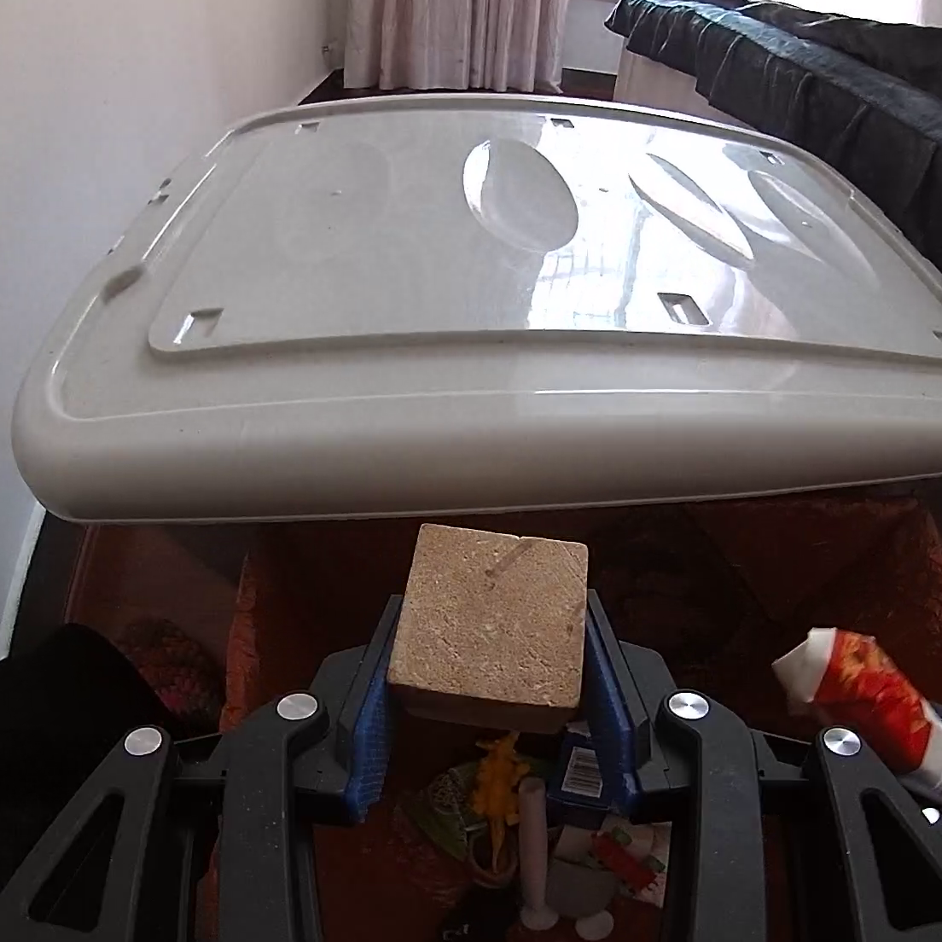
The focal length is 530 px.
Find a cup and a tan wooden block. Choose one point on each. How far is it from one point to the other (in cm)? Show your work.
Cup: pixel (872, 710), depth ≈ 11.9 cm
Tan wooden block: pixel (491, 625), depth ≈ 9.4 cm
Gap in the image plane ≈ 12.5 cm
Depth gap = 11.9 - 9.4 = 2.5 cm
Straight-line distance = √(gap in the image plane² + depth gap²) = √(12.5² + 2.5²) = 12.7 cm
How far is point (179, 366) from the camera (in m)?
0.190
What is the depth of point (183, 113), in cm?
61.9
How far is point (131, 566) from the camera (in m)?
0.497
